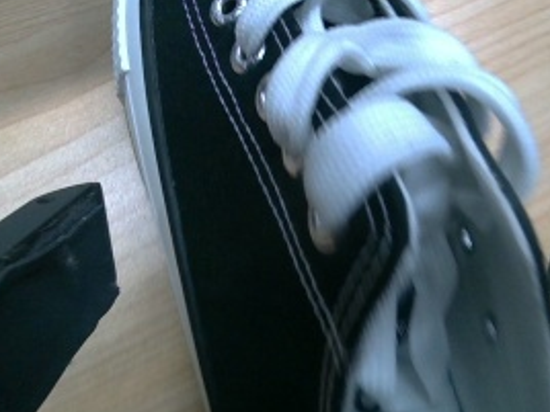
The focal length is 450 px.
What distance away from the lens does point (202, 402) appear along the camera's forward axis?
0.128 m

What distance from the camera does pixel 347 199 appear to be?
0.070m

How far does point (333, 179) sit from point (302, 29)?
39mm

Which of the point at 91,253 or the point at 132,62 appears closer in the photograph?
the point at 91,253

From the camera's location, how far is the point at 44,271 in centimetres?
7.1

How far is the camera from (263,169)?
8.9 centimetres

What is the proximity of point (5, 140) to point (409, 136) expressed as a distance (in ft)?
0.399

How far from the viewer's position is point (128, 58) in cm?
11.7

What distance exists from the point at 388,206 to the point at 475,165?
18 mm

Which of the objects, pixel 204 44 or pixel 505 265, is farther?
pixel 204 44

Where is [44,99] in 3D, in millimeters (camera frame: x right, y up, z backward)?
(-70, 33, -141)

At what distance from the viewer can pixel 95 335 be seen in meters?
0.128

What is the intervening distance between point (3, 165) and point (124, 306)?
55 millimetres

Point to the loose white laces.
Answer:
[382,113]

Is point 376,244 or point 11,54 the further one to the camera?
point 11,54

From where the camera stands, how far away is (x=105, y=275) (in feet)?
0.296

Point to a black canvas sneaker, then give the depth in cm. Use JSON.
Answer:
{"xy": [351, 214], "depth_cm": 7.1}

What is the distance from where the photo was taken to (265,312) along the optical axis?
88 millimetres

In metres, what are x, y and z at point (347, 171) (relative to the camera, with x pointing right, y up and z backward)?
(0.012, 0.006, -0.070)
